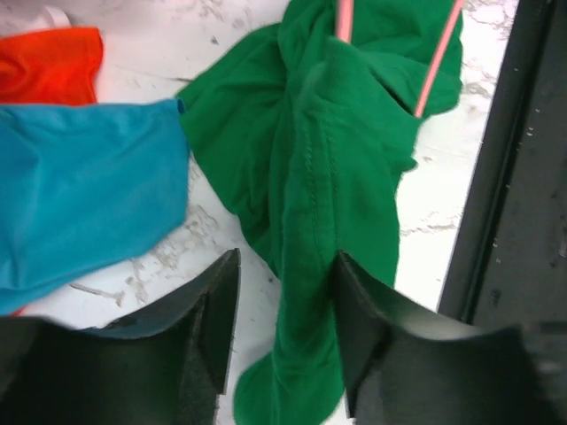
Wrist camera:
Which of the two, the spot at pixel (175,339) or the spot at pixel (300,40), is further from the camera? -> The spot at pixel (300,40)
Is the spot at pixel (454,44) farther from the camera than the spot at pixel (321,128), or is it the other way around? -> The spot at pixel (454,44)
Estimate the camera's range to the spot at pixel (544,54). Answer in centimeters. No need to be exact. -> 35 centimetres
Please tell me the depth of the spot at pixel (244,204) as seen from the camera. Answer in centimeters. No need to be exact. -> 34 centimetres
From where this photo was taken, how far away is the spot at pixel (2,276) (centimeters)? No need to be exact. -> 32 centimetres
